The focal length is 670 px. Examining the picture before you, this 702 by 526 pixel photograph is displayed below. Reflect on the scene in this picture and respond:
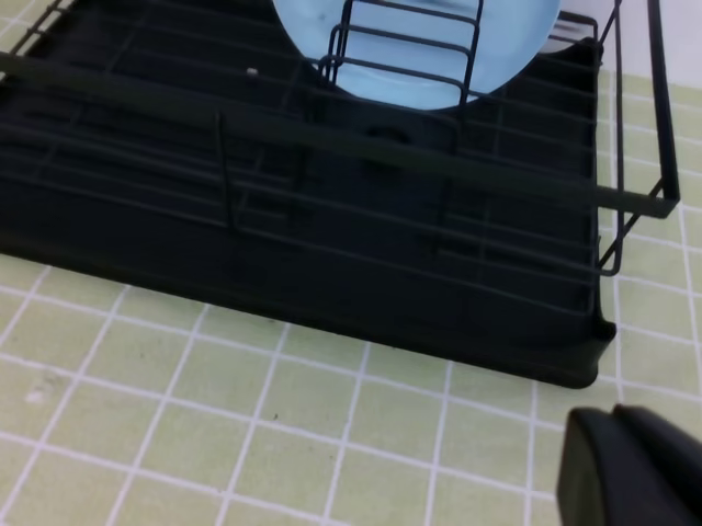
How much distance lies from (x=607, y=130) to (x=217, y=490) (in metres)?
0.41

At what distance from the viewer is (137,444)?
35.4 centimetres

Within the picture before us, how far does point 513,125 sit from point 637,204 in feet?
0.69

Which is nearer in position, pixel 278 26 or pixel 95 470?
pixel 95 470

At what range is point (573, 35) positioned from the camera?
571 millimetres

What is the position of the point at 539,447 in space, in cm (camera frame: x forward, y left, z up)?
(37.6, -11.1, -9.3)

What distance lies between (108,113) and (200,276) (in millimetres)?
156

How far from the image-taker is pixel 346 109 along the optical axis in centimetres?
50.7

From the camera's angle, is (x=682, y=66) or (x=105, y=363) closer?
(x=105, y=363)

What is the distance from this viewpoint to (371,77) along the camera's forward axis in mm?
505

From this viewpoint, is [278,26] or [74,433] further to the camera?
[278,26]

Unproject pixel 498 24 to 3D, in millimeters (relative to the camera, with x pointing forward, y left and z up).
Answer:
(481, -113, 184)

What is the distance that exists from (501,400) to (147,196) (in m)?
0.26

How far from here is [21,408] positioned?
1.174 feet

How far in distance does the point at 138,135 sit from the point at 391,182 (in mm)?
179

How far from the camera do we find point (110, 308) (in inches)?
15.67

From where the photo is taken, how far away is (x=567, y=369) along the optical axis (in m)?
0.39

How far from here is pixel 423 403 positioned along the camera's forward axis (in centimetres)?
38.5

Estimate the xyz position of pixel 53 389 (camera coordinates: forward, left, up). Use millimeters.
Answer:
(365, 156, -58)

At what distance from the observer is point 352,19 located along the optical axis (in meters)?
0.49

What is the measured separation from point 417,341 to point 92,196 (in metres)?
0.23
